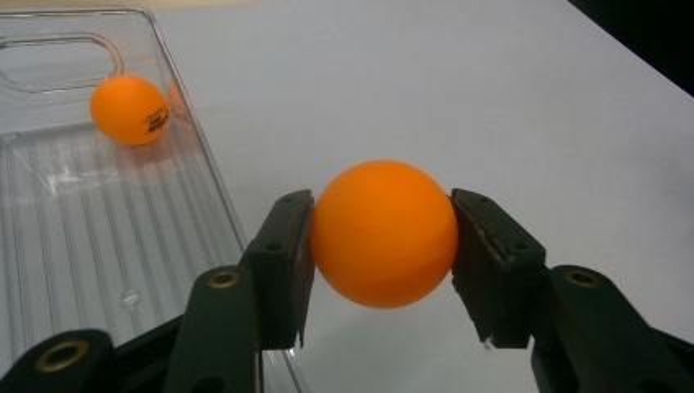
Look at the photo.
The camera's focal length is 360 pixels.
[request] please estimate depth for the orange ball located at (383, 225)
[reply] approx. 7.1 cm
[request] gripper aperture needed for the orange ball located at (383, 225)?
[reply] approx. 3.4 cm
